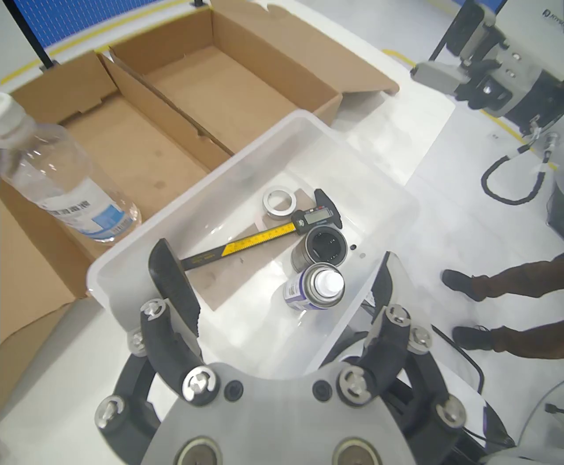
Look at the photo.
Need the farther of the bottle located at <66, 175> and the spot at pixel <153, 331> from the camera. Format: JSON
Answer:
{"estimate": "bottle located at <66, 175>"}
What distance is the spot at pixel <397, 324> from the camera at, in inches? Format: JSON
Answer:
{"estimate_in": 3}
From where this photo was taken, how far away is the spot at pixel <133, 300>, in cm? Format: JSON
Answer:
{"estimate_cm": 9}
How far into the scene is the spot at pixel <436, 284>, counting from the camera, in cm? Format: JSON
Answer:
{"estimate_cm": 109}
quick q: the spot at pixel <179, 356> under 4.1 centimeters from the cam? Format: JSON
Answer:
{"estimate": false}
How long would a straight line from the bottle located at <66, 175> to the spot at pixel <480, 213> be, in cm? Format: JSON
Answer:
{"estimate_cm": 190}
